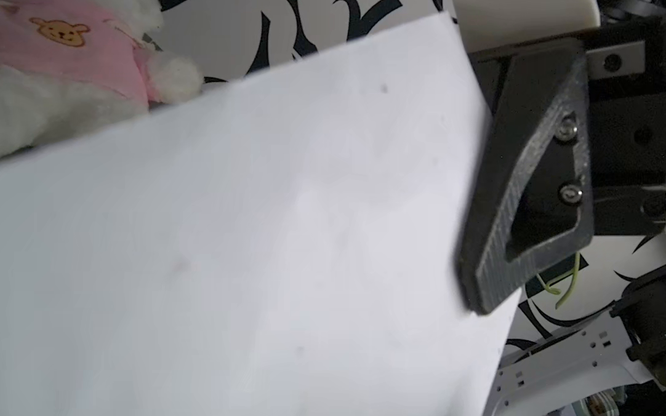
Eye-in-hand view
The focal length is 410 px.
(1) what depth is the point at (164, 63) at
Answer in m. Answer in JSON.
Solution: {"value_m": 0.489}
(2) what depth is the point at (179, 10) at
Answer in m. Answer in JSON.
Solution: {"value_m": 0.707}
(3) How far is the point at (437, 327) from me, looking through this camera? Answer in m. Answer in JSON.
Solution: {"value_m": 0.074}
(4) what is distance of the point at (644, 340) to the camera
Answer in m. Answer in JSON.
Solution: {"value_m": 0.324}
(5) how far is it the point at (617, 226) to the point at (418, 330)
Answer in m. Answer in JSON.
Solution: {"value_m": 0.114}
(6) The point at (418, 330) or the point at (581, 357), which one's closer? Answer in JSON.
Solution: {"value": "point at (418, 330)"}
